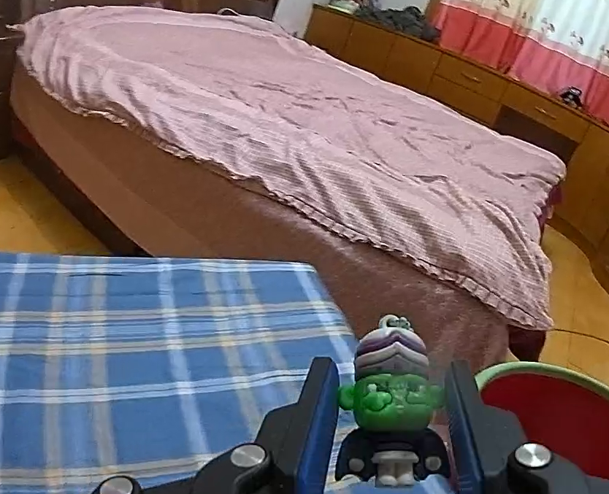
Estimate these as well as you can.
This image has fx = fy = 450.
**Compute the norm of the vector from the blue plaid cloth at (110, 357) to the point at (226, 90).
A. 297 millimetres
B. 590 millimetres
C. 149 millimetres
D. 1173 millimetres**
D

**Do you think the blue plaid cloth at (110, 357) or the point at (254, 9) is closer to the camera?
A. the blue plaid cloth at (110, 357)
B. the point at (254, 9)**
A

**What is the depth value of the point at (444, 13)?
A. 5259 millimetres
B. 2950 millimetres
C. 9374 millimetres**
B

